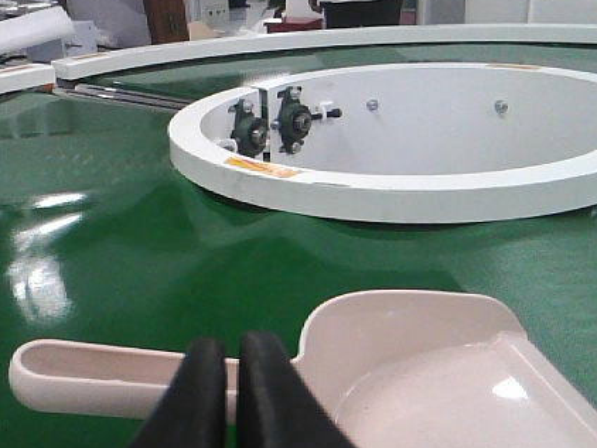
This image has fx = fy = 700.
distance from camera to pixel column 286, row 51 (cm)?
168.3 centimeters
Could you estimate how far the pale pink-beige plastic dustpan at column 474, row 421 is from the camera (cm)?
38.2 centimeters
What depth would a depth sensor at the camera report for pixel column 161, row 269 (cm)?
56.1 centimeters
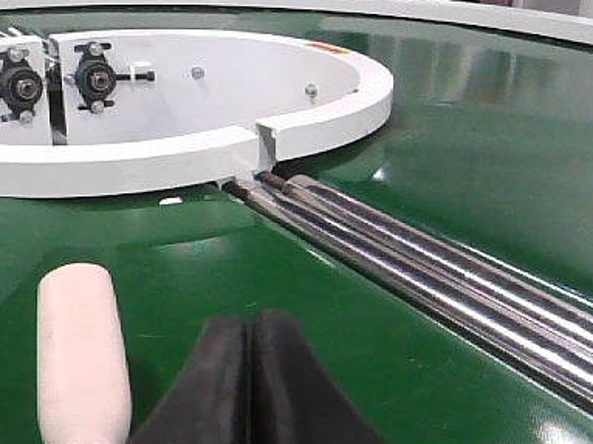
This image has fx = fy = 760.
distance from camera to the long pale pink-beige hand broom at column 84, row 375 (cm)?
31.8 centimeters
Could you estimate how far pixel column 75, row 102 is from the camera (cm)?
113.5 centimeters
What depth would a depth sensor at the camera report for pixel column 36, row 273 (cm)?
51.9 centimeters
